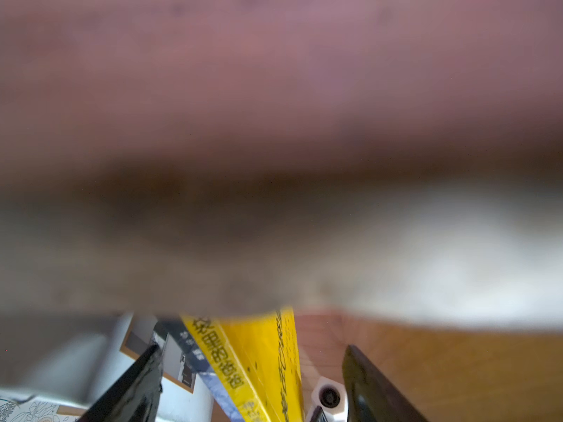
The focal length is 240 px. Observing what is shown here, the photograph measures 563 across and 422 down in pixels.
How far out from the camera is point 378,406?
68mm

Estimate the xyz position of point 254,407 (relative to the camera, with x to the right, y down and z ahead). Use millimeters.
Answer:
(-12, 81, 99)

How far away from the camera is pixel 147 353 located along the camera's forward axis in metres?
0.078

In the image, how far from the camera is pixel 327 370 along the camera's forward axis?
1.246ft

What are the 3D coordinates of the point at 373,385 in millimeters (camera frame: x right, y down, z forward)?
(27, 49, 72)

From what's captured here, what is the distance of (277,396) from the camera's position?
12.4 centimetres

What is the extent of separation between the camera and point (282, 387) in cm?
13.7

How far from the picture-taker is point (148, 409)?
0.241ft

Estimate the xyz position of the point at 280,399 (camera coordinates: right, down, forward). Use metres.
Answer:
(-0.001, 0.098, 0.128)

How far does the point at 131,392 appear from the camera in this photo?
0.206ft

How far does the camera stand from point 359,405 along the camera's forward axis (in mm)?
80

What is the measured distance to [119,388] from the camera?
6.1 centimetres
